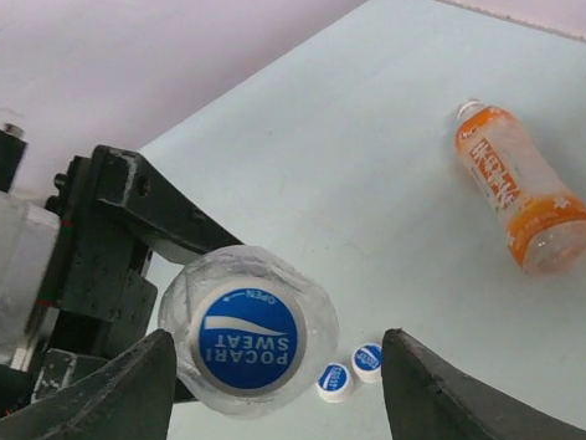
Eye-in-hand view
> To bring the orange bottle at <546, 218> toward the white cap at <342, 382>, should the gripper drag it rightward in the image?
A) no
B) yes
A) no
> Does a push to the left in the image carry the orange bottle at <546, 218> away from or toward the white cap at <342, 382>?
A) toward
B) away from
A) toward
